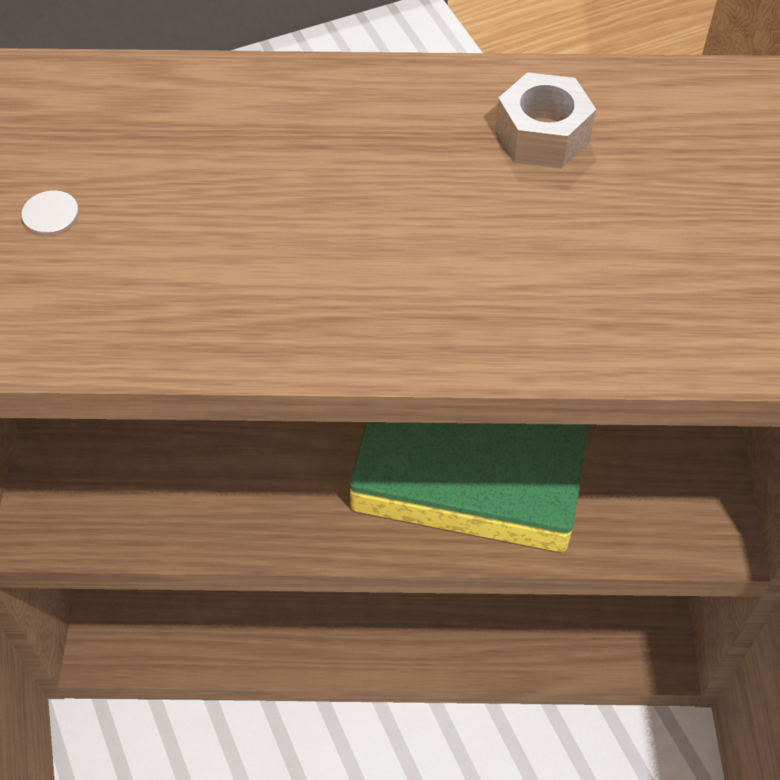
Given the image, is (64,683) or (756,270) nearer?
(756,270)

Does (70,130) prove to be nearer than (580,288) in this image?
No

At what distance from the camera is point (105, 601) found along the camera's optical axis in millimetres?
659

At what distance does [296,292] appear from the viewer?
0.429 m

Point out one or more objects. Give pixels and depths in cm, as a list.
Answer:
- sponge [473, 478]: 51.7 cm

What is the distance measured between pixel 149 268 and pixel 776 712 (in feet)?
1.095

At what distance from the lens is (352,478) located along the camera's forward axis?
51.7 centimetres

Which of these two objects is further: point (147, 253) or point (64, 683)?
point (64, 683)

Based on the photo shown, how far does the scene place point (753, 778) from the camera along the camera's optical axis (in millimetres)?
571

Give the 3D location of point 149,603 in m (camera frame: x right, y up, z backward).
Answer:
(-0.131, -0.116, -0.659)

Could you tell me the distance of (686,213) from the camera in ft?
1.477

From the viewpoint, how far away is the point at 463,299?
42.7 cm

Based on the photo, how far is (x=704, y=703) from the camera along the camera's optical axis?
639mm

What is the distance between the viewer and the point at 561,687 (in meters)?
0.633

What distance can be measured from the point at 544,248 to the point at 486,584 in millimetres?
159

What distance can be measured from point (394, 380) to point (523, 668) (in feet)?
0.933

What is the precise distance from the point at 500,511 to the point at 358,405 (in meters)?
0.124

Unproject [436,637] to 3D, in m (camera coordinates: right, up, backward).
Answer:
(0.025, -0.133, -0.648)
